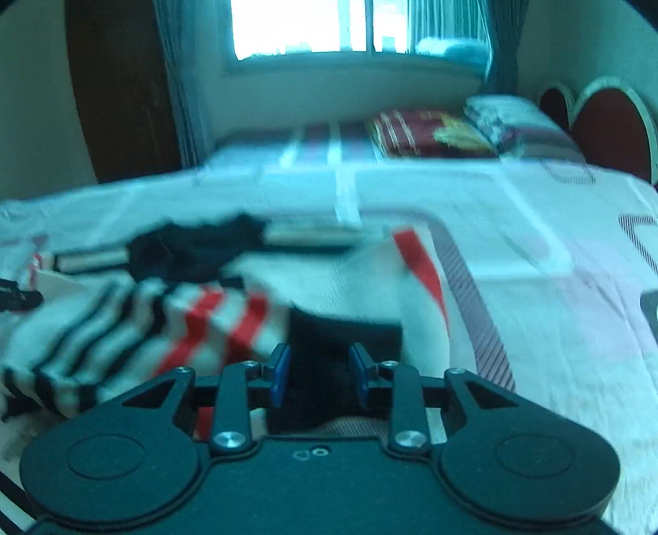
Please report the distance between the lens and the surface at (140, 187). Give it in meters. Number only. 0.415
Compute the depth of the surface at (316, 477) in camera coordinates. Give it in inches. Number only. 1.9
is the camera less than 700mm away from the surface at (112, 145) No.
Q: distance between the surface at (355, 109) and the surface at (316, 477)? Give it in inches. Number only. 75.2
